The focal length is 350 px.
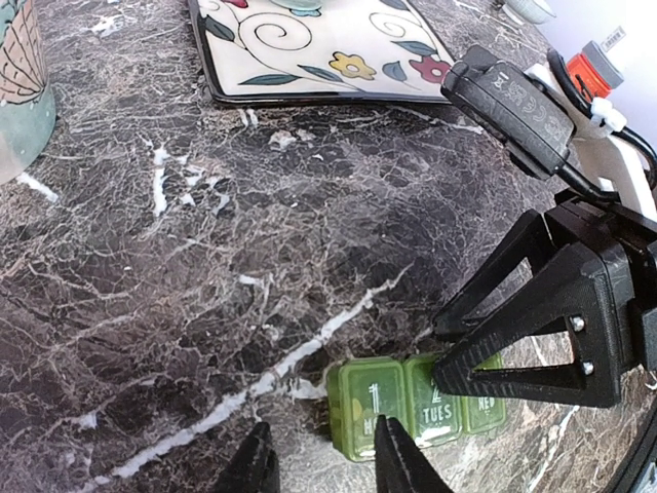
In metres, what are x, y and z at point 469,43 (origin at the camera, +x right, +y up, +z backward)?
(0.170, 0.231, -0.328)

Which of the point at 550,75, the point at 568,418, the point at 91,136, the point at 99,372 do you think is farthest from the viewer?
the point at 568,418

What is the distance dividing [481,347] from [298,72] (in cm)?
17.9

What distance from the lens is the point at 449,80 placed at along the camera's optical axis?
0.108m

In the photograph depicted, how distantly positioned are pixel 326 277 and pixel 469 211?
115 mm

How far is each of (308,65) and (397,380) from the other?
0.188 metres

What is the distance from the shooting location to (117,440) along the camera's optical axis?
0.110 metres

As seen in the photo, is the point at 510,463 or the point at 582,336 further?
the point at 510,463

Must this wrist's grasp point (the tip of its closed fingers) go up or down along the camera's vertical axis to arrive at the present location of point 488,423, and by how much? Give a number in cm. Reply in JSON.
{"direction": "down", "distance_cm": 2.8}

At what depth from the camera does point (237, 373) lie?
5.41 inches

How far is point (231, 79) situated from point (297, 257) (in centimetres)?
10.3

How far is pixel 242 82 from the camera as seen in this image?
0.575 feet

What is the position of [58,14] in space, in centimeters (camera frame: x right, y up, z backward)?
(-19.4, 17.2, -17.0)

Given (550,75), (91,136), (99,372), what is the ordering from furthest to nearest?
(91,136)
(99,372)
(550,75)

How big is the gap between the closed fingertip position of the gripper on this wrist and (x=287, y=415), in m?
0.051

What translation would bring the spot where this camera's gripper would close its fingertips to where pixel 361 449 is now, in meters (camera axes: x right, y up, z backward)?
(0.013, -0.022, -0.025)

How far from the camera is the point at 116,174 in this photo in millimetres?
149

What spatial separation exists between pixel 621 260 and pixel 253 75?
0.639 feet

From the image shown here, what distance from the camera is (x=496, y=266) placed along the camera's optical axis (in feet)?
0.505

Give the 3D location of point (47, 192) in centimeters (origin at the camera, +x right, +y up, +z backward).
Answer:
(-13.1, 2.7, -13.4)

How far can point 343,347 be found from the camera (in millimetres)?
157

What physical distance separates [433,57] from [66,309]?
12.10 inches

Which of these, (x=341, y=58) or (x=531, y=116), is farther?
(x=341, y=58)

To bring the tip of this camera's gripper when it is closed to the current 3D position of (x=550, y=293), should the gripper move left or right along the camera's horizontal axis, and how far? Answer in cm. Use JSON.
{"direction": "right", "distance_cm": 7.4}

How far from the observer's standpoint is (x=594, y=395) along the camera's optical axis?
97mm

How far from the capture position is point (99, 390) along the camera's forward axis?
4.52 inches

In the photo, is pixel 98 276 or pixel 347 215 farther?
pixel 347 215
